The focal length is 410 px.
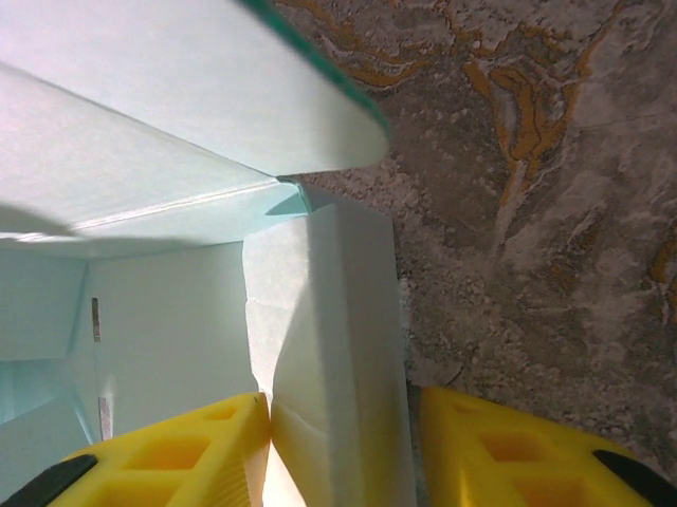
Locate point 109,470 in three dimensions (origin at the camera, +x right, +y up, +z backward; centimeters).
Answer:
(-3.4, -3.2, -6.1)

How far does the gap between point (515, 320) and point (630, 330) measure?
0.072 feet

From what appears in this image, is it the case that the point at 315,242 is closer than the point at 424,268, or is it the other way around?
the point at 315,242

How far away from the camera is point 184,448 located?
7.2 centimetres

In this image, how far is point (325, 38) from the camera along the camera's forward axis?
11.9 cm

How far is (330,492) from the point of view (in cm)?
7.9

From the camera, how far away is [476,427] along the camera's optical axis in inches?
2.83

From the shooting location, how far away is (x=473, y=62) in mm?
97

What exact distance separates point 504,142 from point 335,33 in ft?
0.191

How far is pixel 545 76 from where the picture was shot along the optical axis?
8.9 centimetres

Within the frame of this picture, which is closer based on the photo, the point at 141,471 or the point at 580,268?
the point at 141,471

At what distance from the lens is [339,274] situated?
8.2 cm

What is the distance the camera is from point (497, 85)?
9.4cm

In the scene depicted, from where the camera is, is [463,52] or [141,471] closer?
[141,471]

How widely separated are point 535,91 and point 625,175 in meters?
0.026

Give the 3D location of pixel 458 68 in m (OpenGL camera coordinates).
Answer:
(0.029, 0.045, -0.099)

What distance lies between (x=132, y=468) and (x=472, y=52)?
0.354ft
